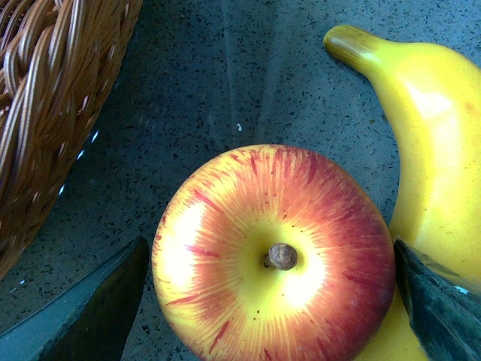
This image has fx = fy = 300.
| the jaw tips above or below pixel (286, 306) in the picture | above |
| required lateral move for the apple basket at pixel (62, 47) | left |
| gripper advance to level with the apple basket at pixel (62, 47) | 0.6 centimetres |
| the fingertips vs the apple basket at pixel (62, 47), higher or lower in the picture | lower |
